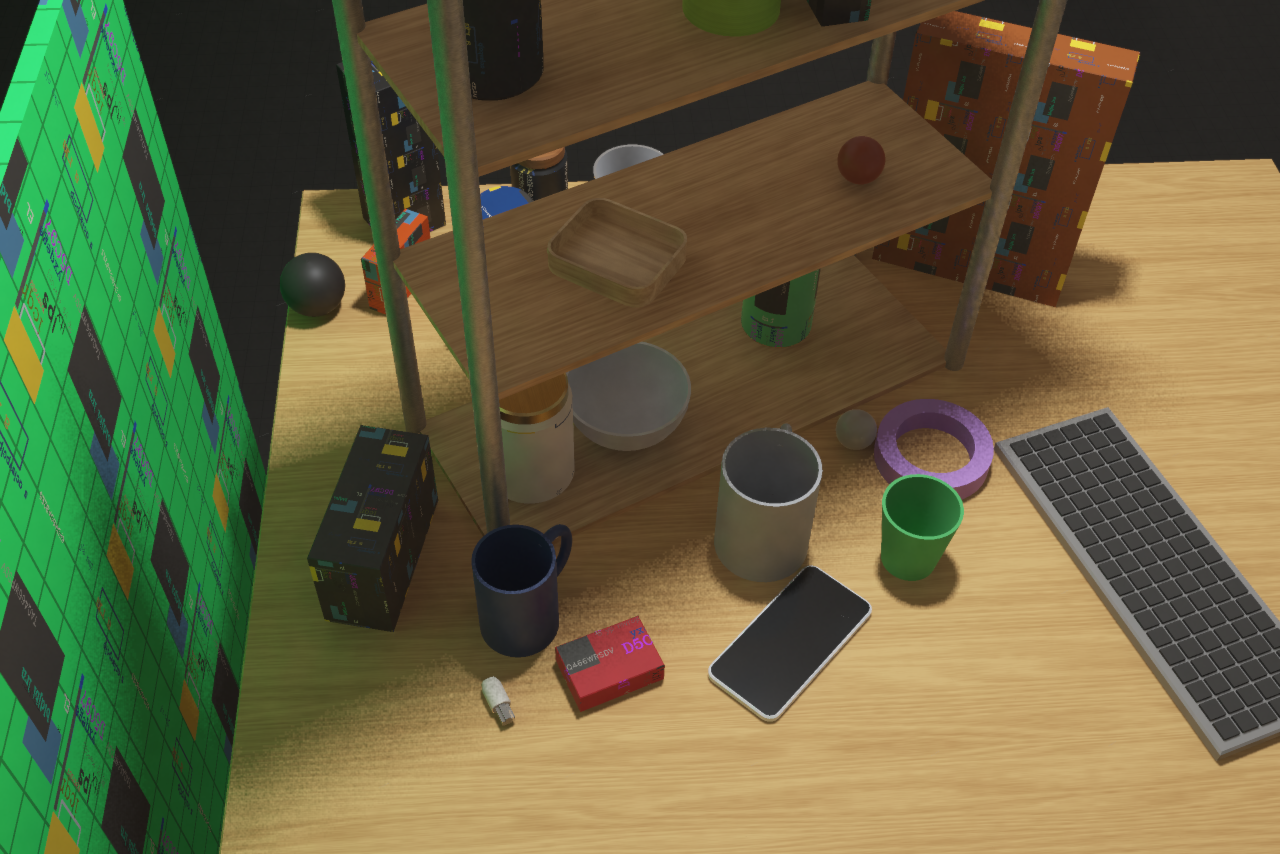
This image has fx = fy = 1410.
Going straight from the bowl at <630, 397> to the spot at <450, 482> covers 0.20 m.
Seen from the camera, the bowl at <630, 397> lies at a depth of 1.40 m.
The Euclidean distance from the keyboard at <1157, 575> to the ball at <856, 429> measures 0.30 m.
The camera sees the ball at <856, 429> at a depth of 1.35 m.
The keyboard at <1157, 575> appears at a camera distance of 1.27 m.
From the lens, the spot at <1265, 612> is about 1.25 m away.
